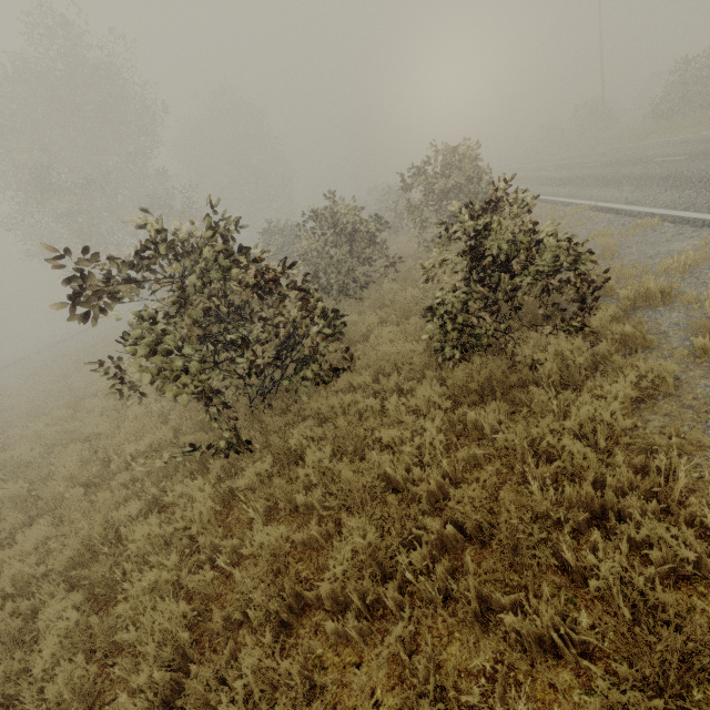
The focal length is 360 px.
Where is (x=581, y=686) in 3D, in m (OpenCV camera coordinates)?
(1.44, 2.10, 2.25)

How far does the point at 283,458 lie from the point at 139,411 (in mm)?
5384

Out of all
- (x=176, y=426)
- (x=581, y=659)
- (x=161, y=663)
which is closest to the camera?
(x=581, y=659)

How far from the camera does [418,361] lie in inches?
229

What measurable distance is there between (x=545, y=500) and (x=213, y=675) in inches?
124

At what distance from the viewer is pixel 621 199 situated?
10.7 meters

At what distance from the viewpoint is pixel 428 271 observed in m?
5.97

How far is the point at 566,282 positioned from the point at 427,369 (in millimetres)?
2356

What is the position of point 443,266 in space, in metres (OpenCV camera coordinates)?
(1.34, -1.34, 5.39)

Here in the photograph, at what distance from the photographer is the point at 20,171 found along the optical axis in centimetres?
2139

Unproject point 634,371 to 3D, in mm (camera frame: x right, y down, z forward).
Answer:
(3144, 181, 4000)

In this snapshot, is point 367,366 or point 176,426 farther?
point 176,426

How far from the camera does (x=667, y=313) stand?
16.8 feet

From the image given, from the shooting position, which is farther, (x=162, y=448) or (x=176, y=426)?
(x=176, y=426)

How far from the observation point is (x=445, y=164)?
12109 mm

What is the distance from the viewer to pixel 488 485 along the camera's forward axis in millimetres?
3326

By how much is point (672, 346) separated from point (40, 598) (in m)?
8.39

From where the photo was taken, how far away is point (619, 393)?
3.60 metres

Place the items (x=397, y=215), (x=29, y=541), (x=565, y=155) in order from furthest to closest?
(x=565, y=155), (x=397, y=215), (x=29, y=541)

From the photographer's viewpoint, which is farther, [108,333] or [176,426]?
[108,333]

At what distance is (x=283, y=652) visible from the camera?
3051 millimetres
